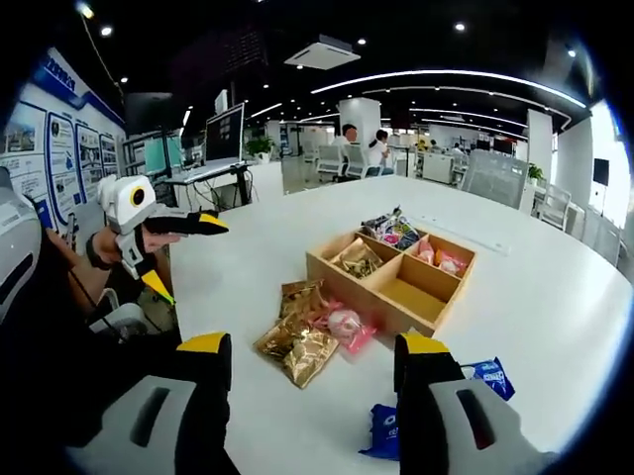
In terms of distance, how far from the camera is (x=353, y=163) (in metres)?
3.187

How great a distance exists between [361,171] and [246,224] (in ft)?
9.582

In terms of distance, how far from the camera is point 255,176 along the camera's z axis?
1.985m

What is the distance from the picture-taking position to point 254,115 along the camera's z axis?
201.69 inches

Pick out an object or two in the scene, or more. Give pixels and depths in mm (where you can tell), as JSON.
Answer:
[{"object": "pink packet", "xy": [344, 323], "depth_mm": 212}, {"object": "white table", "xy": [555, 307]}, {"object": "wooden four-part box", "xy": [393, 285], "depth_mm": 283}]

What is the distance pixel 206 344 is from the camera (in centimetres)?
8.9

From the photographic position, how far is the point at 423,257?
0.280 m

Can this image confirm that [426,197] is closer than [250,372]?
No

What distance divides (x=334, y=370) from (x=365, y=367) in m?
0.031

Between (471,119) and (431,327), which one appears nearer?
(431,327)

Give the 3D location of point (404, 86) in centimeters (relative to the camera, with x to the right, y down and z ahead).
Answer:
(232.9, -394.3, 382.0)

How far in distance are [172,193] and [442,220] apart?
5.464ft

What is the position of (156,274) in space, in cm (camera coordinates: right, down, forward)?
(-18.1, 3.8, 19.0)

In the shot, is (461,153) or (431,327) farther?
(461,153)

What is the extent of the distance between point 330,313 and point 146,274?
22.3 centimetres

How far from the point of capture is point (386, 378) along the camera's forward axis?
16.3cm

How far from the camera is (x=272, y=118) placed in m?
5.227

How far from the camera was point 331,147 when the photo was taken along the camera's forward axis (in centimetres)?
341.6
